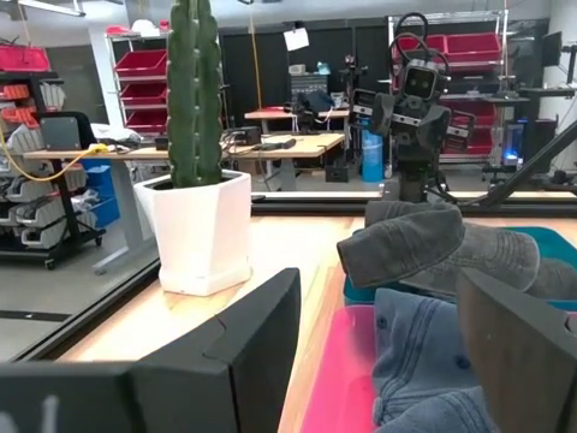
Q1. Need the left-right offset of the denim hat seen at (421, 360) wrt the fingertips. (in centimetres) Use signs: + is left.
A1. -4.3

Q2. From the wrist camera, does the grey hat seen at (440, 245) show up left or right of the gripper?
A2. right

Q3. Up or down from the gripper's aim in the wrist cam: how far to the denim hat seen at (421, 360)? (in centimetres) Count up as positive.
A3. -13.3

Q4. What's the z-distance of the denim hat seen at (421, 360) from the camera? (in centimetres)
A4. 27.7

